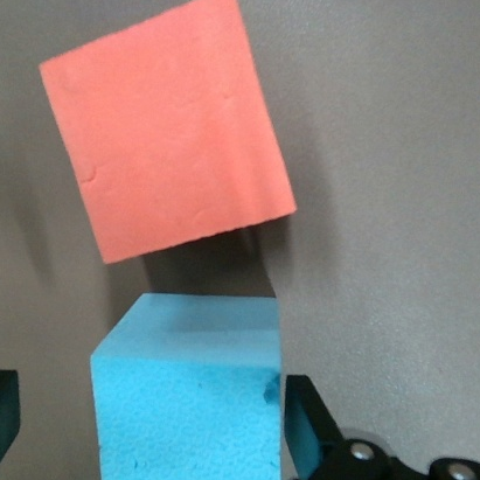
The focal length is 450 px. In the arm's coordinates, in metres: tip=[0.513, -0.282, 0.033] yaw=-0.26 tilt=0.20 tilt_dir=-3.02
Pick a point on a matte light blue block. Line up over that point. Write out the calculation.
Matte light blue block: at (186, 370)
Going straight down, the gripper lands at: (152, 398)
Error right in the picture ~ 0.016 m
Error up in the picture ~ 0.024 m
Picture right, in the arm's axes = (cos(yaw), sin(yaw)) = (cos(-0.26), sin(-0.26)) = (0.966, -0.257)
Picture up, in the arm's axes = (-sin(yaw), cos(yaw)) = (0.257, 0.966)
Move = error right * picture right + error up * picture up = 0.016 * (0.966, -0.257) + 0.024 * (0.257, 0.966) = (0.022, 0.019) m
Target = tip + move = (0.513, -0.282) + (0.022, 0.019) = (0.535, -0.263) m
Length of the move = sqrt(0.022**2 + 0.019**2) = 0.029 m
Already lined up (within 0.02 m)? 0.029 >= 0.02, so no
